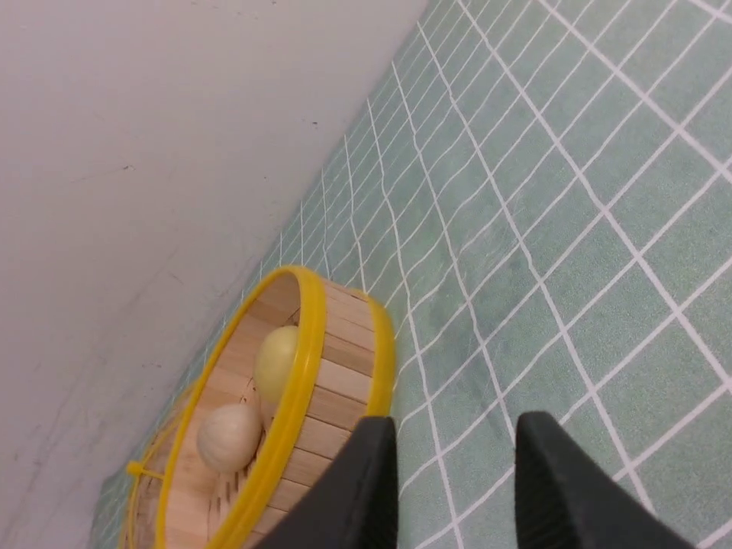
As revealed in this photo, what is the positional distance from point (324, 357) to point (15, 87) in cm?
53.7

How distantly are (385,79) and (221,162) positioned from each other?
0.219 metres

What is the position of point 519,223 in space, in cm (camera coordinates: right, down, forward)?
(8.8, -2.9, 39.1)

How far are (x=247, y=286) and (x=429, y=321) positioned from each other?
523mm

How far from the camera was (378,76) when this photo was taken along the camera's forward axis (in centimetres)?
79.1

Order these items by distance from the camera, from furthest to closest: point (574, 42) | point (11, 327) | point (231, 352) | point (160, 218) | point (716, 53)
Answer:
point (11, 327), point (160, 218), point (231, 352), point (574, 42), point (716, 53)

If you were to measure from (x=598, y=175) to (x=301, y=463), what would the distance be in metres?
0.230

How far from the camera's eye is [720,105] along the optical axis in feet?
0.945

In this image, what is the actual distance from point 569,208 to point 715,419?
0.504 feet

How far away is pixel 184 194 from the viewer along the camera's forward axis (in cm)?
85.4

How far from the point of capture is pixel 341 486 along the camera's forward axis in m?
0.091

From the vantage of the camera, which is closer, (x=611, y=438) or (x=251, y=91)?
(x=611, y=438)

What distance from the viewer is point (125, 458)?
109.8cm

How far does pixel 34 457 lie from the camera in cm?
107.0

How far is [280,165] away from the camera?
84.4 cm

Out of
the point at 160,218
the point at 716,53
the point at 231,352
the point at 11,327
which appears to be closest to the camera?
the point at 716,53

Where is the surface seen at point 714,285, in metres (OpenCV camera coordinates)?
(0.131, 0.004, 0.251)

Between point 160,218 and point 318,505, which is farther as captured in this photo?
point 160,218

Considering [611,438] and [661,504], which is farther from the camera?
[611,438]

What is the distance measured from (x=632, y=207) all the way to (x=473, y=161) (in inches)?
7.19

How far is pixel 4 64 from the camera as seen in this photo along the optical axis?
74.7 cm

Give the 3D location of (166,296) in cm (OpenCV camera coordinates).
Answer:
(-26.1, 2.9, 93.6)

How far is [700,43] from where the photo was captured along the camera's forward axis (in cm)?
31.8
